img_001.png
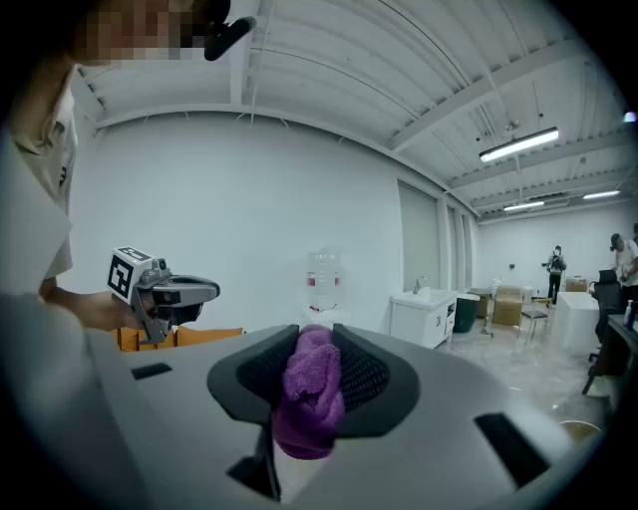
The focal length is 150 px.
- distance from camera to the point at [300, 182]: 1.44 m
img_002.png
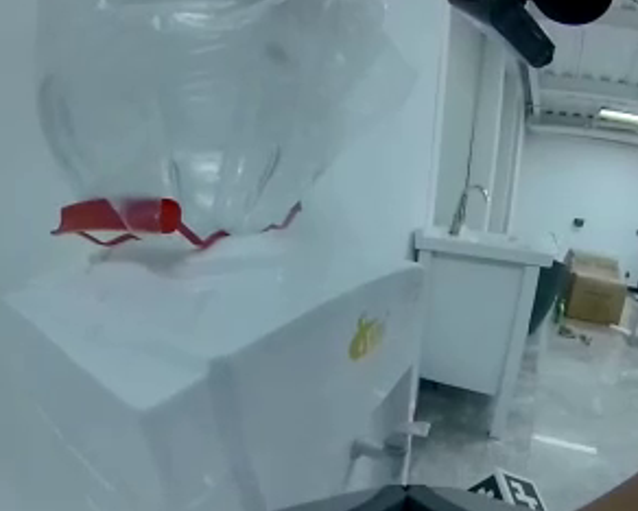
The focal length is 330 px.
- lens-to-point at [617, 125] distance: 3.53 m
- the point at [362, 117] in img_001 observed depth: 1.45 m
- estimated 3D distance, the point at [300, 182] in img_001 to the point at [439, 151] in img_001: 2.33 m
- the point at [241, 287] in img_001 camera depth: 1.16 m
